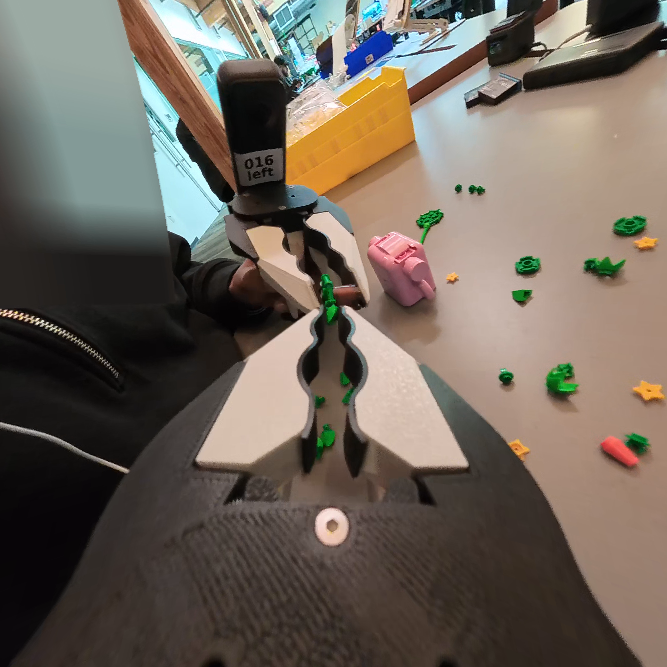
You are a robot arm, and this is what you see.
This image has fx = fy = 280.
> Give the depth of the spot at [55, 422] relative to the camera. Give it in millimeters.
About 168 millimeters.
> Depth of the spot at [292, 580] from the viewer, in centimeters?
About 4.4 centimeters.
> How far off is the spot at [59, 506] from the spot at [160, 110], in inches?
About 253.4 inches.
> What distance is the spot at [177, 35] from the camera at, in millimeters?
About 4443 millimeters.
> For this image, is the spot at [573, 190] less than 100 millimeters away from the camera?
No.
